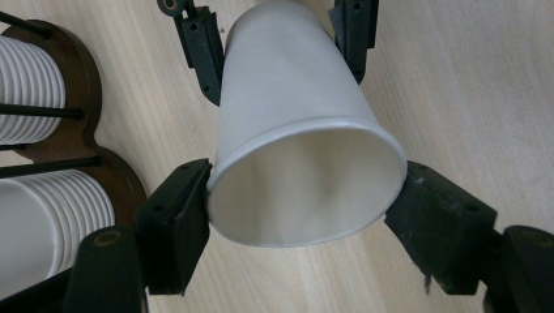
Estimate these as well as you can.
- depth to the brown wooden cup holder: 21.0 centimetres
